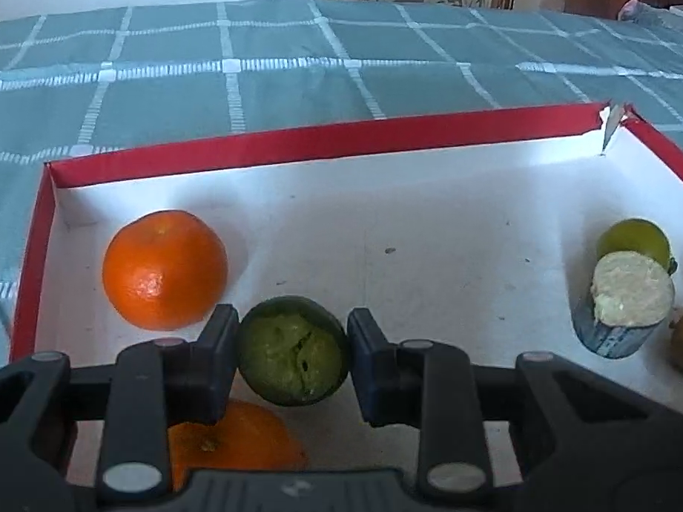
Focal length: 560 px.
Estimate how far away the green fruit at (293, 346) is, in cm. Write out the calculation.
Physical span ≈ 2.8 cm
Edge pixels: (293, 296), (293, 405)
Span in pixels = 405 - 296 = 109 px
Depth = focal length · physical span / span in pixels = 560 · 2.8 / 109 = 14.4 cm
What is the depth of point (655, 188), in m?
0.266
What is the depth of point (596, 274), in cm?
17.8
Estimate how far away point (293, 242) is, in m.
0.232
